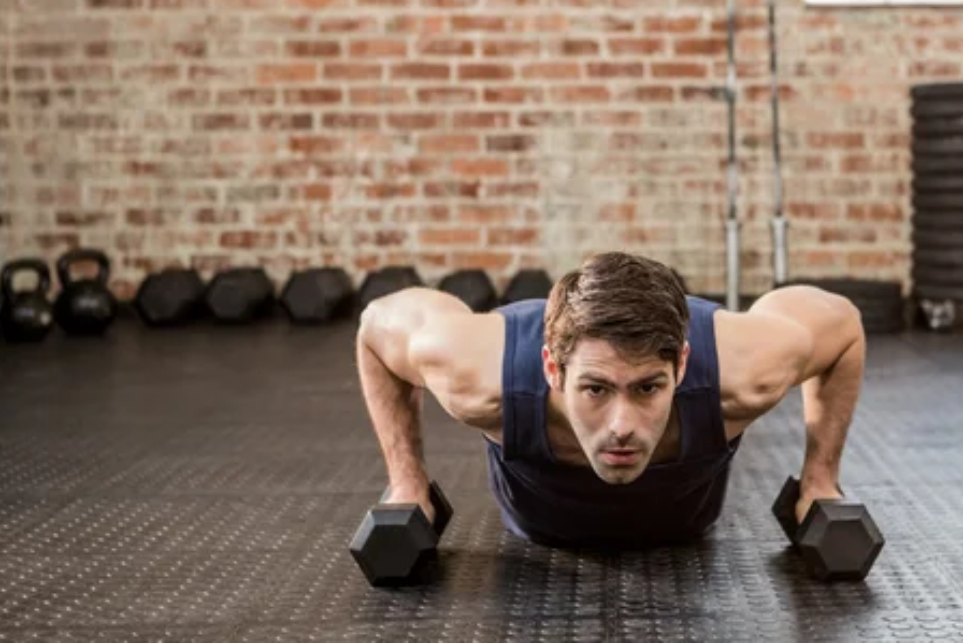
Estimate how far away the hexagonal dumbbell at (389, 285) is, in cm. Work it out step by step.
Edges: (357, 303), (421, 277)
Physical size ≈ 25.8 cm
Size in the image = √((421 - 357)² + (303 - 277)²) = 69 px
Focal length ≈ 1410 px
Distance = focal length · physical size / size in the image = 1410 · 25.8 / 69 = 527.2 cm
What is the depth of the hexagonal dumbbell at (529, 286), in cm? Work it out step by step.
Edges: (502, 289), (553, 281)
Physical size ≈ 18.9 cm
Size in the image = √((553 - 502)² + (289 - 281)²) = 52 px
Distance = focal length · physical size / size in the image = 1410 · 18.9 / 52 = 512.5 cm
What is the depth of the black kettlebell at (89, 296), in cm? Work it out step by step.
Edges: (84, 247), (84, 335)
Physical size ≈ 30.7 cm
Size in the image = 335 - 247 = 88 px
Distance = focal length · physical size / size in the image = 1410 · 30.7 / 88 = 491.9 cm
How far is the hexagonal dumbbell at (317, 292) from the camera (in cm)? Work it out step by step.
Edges: (280, 295), (354, 295)
Physical size ≈ 27.8 cm
Size in the image = 354 - 280 = 74 px
Distance = focal length · physical size / size in the image = 1410 · 27.8 / 74 = 529.7 cm
